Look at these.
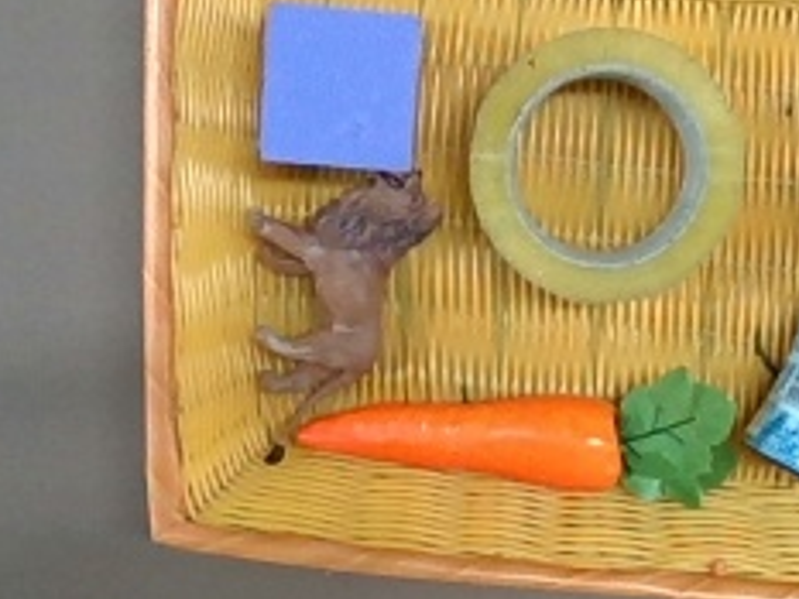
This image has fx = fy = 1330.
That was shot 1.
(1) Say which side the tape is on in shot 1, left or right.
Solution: right
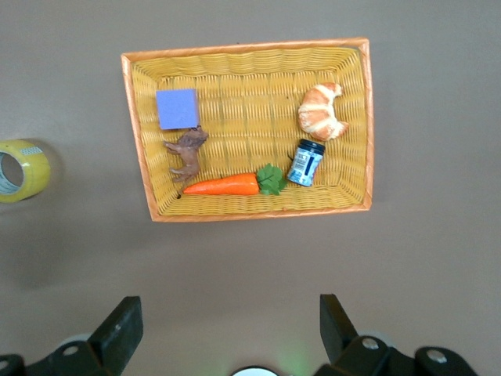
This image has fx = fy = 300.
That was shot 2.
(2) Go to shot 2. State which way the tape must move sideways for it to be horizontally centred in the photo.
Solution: right
